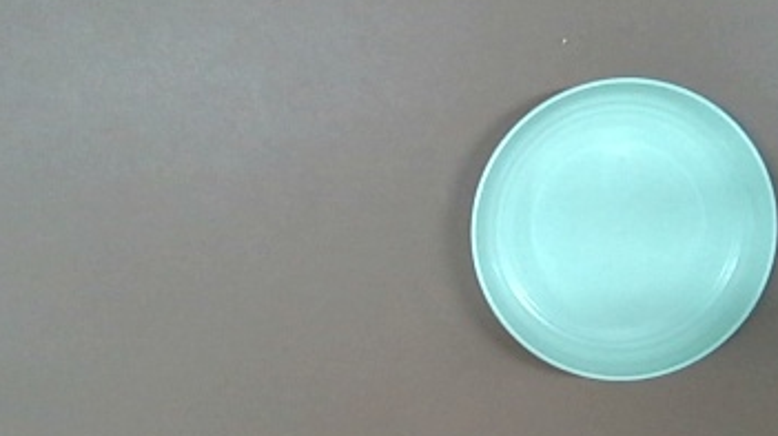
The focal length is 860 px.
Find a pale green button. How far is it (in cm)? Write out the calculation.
Position in the image: (626, 204)
Edge pixels: (473, 229), (776, 229)
Size in pixels = 776 - 473 = 303 px
True size ~ 18.5 cm
Distance from the camera = focal length * true size / size in pixels = 860 * 18.5 / 303 = 52.5 cm
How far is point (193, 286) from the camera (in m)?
0.559
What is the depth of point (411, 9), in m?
0.530
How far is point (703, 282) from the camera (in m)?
0.538
